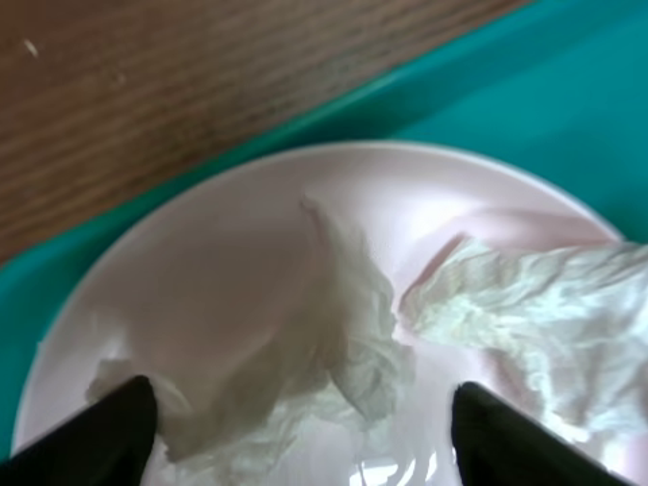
in gripper frame, up/down to the round white plate at (195, 278)?
0.4 inches up
